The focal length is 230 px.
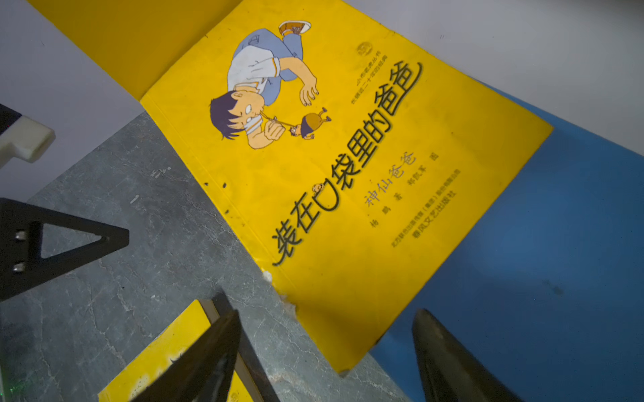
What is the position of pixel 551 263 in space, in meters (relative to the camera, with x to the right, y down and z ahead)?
(0.129, 0.038, 0.129)

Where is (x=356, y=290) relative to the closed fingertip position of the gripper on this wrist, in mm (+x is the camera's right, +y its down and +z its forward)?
(15, -10, 6)

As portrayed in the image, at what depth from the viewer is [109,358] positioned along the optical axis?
0.283 metres

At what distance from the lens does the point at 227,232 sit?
324 millimetres

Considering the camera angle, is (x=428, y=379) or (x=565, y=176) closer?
(x=428, y=379)

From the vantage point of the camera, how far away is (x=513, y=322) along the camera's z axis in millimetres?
121

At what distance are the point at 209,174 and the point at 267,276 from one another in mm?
69

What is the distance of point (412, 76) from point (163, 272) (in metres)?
0.374

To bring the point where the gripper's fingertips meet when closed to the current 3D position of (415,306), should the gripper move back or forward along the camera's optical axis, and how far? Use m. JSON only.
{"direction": "forward", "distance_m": 0.036}

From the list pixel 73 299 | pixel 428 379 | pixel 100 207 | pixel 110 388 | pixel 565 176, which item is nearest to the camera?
pixel 428 379

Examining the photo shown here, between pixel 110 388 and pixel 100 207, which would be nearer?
pixel 110 388

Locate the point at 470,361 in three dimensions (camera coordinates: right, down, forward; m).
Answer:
(0.042, 0.046, 0.066)

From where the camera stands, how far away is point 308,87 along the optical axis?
0.461ft

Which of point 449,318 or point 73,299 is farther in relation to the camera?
point 73,299

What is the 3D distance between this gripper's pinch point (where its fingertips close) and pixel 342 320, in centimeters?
1.0

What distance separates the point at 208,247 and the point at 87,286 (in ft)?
0.608

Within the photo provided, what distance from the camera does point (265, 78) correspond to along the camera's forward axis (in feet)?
0.489

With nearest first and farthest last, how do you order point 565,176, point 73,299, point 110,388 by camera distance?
point 565,176 → point 110,388 → point 73,299

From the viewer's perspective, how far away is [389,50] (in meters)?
0.133

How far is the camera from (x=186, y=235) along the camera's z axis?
13.12 inches

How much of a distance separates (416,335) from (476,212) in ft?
0.183

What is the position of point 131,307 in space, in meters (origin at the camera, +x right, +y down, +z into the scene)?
(-0.261, 0.144, 0.304)

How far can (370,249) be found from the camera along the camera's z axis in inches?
4.10

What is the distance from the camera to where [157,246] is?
0.333 m

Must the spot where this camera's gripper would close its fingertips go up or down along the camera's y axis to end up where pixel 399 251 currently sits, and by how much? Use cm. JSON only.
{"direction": "up", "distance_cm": 2.6}

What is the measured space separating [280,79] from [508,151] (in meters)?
0.132

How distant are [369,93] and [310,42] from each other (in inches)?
2.23
